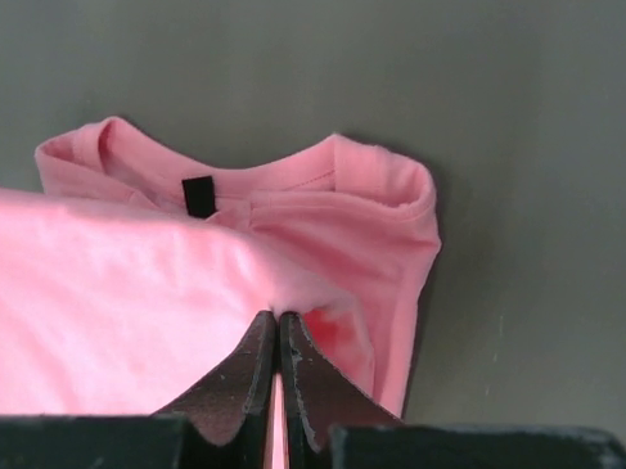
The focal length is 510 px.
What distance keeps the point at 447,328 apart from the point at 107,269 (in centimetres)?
13.6

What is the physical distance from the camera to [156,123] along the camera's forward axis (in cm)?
26.1

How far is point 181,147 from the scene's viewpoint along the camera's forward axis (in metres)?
0.254

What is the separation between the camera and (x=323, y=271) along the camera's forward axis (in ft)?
0.684

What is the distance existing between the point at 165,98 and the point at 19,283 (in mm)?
114

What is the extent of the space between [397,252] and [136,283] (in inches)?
4.02

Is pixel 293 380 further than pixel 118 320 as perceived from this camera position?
No

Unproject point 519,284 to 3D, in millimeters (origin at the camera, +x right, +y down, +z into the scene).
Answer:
(77, 19, 189)

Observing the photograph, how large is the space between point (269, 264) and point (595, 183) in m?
0.117

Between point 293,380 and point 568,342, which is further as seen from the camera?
point 568,342

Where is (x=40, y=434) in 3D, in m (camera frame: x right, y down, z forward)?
(-0.018, 0.013, 0.032)

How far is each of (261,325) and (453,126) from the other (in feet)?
0.384

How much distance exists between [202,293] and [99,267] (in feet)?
0.165

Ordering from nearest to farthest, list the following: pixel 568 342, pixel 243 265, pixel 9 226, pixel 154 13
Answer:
1. pixel 243 265
2. pixel 568 342
3. pixel 9 226
4. pixel 154 13

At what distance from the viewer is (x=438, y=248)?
199mm

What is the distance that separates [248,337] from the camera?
0.383ft

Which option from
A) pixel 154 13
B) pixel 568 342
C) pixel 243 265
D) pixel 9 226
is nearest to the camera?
pixel 243 265

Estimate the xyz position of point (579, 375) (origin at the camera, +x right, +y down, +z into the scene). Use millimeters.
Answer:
(95, 51, 181)

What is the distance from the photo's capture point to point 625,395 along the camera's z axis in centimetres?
17.6

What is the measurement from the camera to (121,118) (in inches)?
10.65

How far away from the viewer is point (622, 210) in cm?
17.5

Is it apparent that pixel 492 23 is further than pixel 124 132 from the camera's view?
No

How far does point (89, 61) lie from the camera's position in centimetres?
28.0
